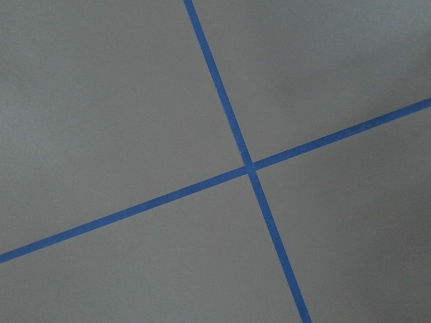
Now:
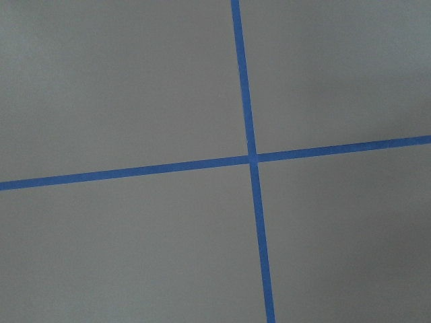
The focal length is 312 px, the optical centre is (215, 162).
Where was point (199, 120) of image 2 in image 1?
[187, 143]
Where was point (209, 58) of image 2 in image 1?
[184, 82]
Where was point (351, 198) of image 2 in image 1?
[359, 183]
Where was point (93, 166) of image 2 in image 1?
[95, 214]
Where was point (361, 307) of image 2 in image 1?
[402, 294]
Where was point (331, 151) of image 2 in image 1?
[326, 141]
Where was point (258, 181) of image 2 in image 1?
[260, 189]
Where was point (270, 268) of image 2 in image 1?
[296, 276]
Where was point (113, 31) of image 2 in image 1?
[86, 79]
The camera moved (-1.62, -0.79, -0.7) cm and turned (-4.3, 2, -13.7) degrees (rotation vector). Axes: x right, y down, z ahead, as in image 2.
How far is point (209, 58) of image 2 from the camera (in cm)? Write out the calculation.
Same point in image 1: (184, 82)
Lens distortion: small
Without the rotation = (184, 82) rotated by (4.3, -2, 13.7) degrees = (195, 50)
Disparity in x = 195 − 209 = -14 px
Pixels from centre = 195 − 215 = -20 px
Depth = (focal length × move right − pixels from centre × move ahead) / disparity = (312 × (-1.62) − (-20) × (-0.7)) / (-14) = (-505.44 − 14) / (-14) = -519.44 / (-14) = 37.1 cm
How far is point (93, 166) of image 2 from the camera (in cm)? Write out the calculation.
Same point in image 1: (95, 214)
Lens distortion: small
Without the rotation = (95, 214) rotated by (4.3, -2, 13.7) degrees = (77, 160)
Disparity in x = 77 − 93 = -16 px
Pixels from centre = 77 − 215 = -138 px
Depth = (focal length × move right − pixels from centre × move ahead) / disparity = (312 × (-1.62) − (-138) × (-0.7)) / (-16) = (-505.44 − 96.6) / (-16) = -602.04 / (-16) = 37.6 cm
